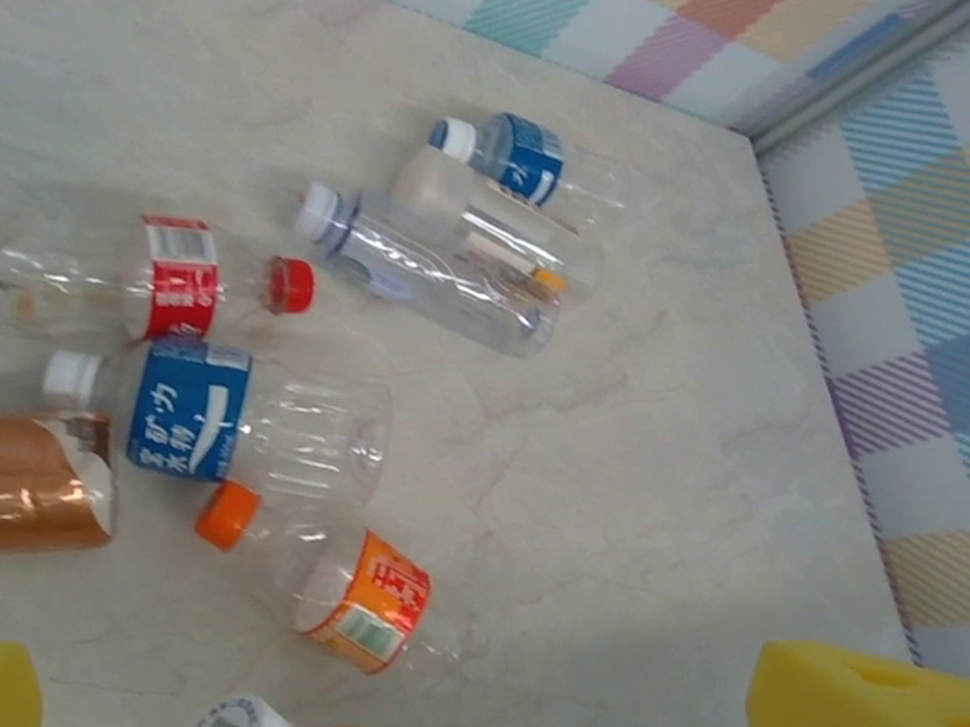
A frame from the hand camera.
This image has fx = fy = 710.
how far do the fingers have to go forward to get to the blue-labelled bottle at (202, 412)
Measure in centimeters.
21.6 centimeters.
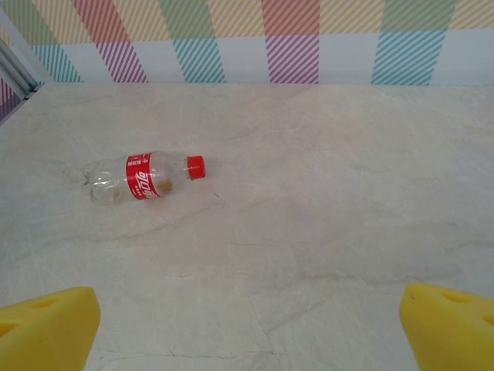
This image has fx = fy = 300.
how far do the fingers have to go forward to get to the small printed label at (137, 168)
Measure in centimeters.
28.1 centimeters.
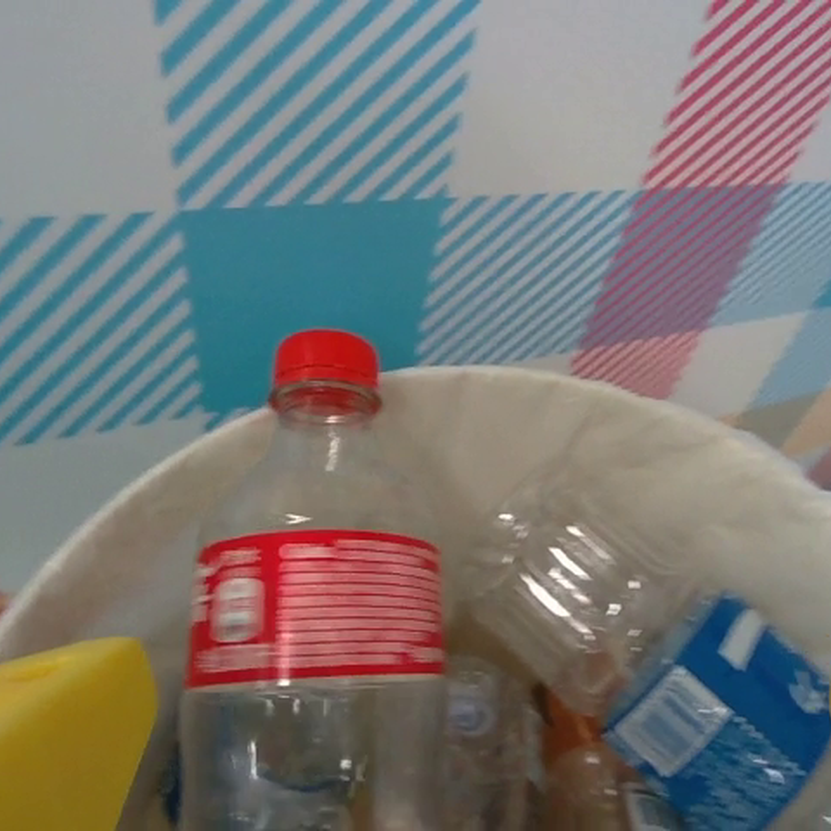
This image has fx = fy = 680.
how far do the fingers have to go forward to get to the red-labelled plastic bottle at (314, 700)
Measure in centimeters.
4.5 centimeters.
